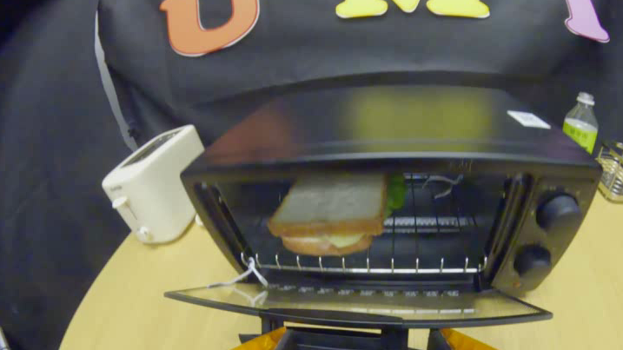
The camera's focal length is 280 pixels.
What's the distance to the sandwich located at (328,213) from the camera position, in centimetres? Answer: 18.4 cm.
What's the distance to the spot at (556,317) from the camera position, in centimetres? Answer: 16.9 cm.
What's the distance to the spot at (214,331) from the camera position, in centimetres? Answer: 25.9 cm.
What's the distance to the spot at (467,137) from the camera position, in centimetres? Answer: 17.3 cm.
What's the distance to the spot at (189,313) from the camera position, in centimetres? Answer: 28.9 cm.
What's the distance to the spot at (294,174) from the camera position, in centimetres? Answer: 18.7 cm.
